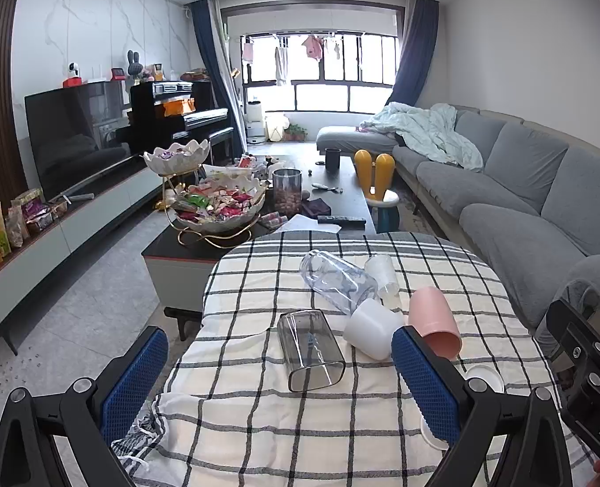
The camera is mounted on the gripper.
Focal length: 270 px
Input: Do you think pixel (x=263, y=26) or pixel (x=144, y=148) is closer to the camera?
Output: Pixel (x=144, y=148).
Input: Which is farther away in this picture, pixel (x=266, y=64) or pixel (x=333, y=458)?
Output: Pixel (x=266, y=64).
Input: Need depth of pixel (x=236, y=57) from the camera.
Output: About 3.47 m.
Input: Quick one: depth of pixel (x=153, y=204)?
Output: About 2.09 m.
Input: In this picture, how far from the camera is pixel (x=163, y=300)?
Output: About 0.80 m.
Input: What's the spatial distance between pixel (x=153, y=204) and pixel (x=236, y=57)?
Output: About 2.98 m.
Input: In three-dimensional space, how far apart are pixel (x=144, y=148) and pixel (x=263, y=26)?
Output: About 2.74 m.
